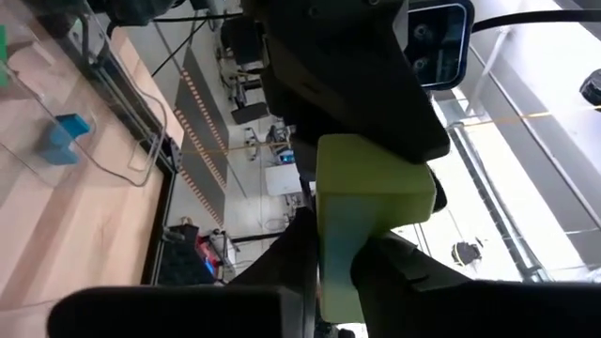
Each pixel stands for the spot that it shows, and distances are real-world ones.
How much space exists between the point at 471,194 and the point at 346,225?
3.858 metres

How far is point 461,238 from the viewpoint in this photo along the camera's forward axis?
135.93 inches

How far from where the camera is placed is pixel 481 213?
3.315 meters

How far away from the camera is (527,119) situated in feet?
9.362

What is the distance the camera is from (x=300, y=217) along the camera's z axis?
0.319ft

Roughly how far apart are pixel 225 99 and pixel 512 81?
11.824 feet

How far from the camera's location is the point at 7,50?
1.093 feet

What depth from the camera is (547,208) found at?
2.829m

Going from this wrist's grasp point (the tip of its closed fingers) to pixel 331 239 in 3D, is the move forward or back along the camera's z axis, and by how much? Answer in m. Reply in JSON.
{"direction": "back", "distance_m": 0.023}

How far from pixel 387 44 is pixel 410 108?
35 mm

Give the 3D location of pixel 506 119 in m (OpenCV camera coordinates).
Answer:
(2.116, -0.541, 3.151)

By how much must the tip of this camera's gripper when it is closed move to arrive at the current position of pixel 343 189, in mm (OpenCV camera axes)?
(-1, -14, -31)

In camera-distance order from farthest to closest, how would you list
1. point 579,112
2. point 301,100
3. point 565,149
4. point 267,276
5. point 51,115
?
point 565,149
point 579,112
point 51,115
point 301,100
point 267,276

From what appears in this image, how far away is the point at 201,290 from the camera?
35 millimetres

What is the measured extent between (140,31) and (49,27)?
2448 millimetres

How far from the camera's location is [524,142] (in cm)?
296.8

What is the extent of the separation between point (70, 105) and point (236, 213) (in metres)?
3.814

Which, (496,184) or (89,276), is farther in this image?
(496,184)

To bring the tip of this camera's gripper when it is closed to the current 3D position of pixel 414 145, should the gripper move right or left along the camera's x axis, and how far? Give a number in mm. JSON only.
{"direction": "right", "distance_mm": 19}

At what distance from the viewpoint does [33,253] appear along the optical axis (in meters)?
0.342

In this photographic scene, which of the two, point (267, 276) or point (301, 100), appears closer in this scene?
point (267, 276)

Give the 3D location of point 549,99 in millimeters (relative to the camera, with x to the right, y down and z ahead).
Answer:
(2090, -617, 2557)

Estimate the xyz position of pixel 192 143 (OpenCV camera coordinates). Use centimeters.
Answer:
(-117.5, -29.0, 313.6)

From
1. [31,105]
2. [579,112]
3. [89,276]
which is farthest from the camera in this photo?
[579,112]

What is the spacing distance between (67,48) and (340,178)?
1.719 ft

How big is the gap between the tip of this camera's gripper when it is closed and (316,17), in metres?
0.077
